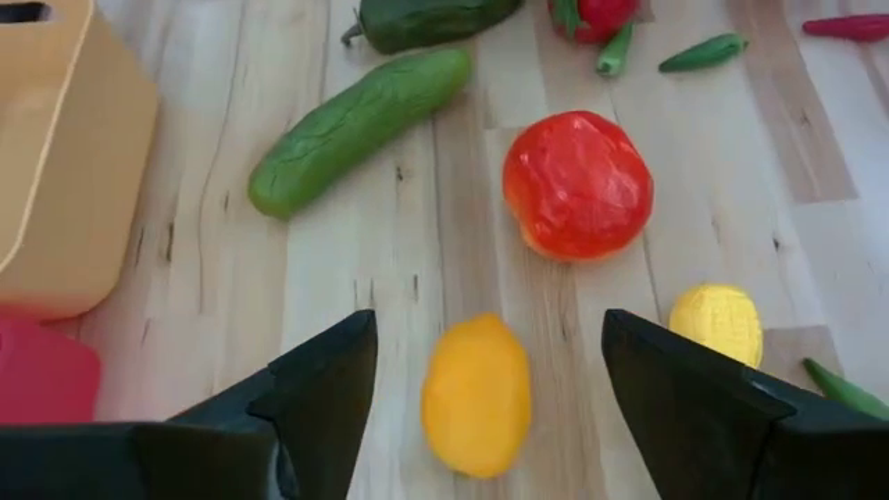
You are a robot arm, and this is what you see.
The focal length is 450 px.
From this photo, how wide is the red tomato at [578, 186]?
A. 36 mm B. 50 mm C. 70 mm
C. 70 mm
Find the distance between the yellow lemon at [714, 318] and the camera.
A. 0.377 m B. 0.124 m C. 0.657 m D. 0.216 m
D. 0.216 m
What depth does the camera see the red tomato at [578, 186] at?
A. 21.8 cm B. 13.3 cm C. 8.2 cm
A. 21.8 cm
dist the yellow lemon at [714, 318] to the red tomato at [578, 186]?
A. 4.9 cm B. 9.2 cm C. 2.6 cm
B. 9.2 cm
